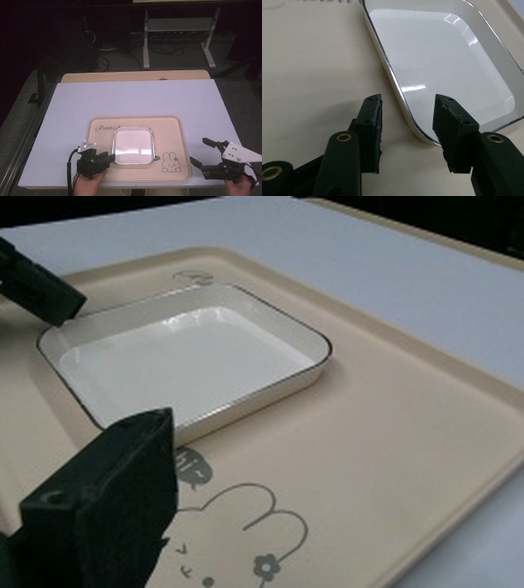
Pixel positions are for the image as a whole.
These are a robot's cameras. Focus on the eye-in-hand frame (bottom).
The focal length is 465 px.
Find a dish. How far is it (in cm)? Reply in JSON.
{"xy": [179, 357], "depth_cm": 31.9}
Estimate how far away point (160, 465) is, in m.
0.087
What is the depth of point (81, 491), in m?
0.066
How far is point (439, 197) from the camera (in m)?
1.820
